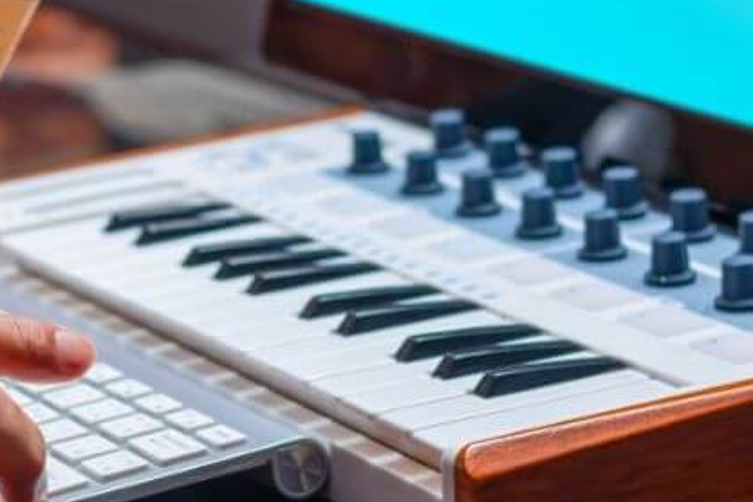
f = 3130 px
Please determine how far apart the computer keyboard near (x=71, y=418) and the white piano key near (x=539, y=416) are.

About 13.6 centimeters

